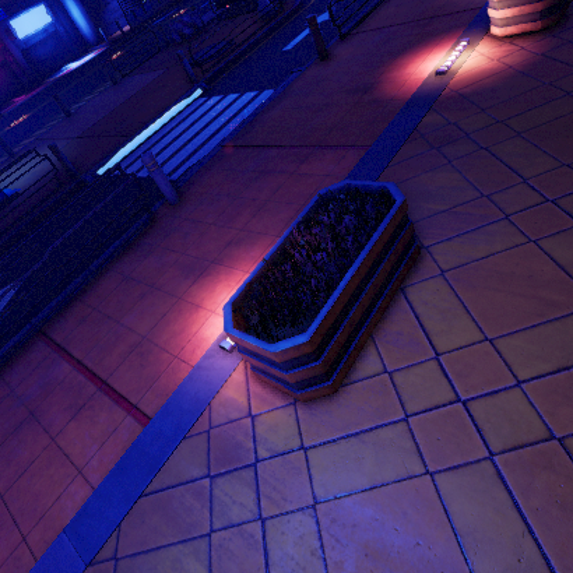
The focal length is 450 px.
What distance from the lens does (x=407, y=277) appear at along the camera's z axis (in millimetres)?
4919

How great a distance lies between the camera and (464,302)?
4.48 meters

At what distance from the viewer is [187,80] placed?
13.9 meters

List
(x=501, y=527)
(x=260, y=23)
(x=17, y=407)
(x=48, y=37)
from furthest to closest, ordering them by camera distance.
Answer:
(x=48, y=37) > (x=260, y=23) > (x=17, y=407) > (x=501, y=527)

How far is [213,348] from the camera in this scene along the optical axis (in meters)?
5.17

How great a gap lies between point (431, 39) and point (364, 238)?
22.4 ft

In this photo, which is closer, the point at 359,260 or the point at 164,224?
the point at 359,260

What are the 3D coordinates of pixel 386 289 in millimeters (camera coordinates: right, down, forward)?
(951, 0, 4589)

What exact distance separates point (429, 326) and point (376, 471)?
140 centimetres

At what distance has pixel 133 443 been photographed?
4.66 meters

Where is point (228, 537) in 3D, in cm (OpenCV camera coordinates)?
(-49, 192, 378)

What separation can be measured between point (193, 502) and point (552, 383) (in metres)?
3.02

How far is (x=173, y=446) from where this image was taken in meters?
4.48

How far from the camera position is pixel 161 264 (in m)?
6.78

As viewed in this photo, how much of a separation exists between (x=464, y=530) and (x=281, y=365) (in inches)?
63.4

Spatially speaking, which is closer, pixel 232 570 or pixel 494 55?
pixel 232 570

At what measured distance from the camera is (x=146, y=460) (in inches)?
176

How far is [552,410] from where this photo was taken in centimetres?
363

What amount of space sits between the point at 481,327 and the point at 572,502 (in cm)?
140

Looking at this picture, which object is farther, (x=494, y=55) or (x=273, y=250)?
(x=494, y=55)

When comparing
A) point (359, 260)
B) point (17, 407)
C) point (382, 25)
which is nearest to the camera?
point (359, 260)

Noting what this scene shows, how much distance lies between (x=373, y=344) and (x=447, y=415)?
2.97 feet

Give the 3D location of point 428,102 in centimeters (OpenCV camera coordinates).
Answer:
(226, -299, 718)
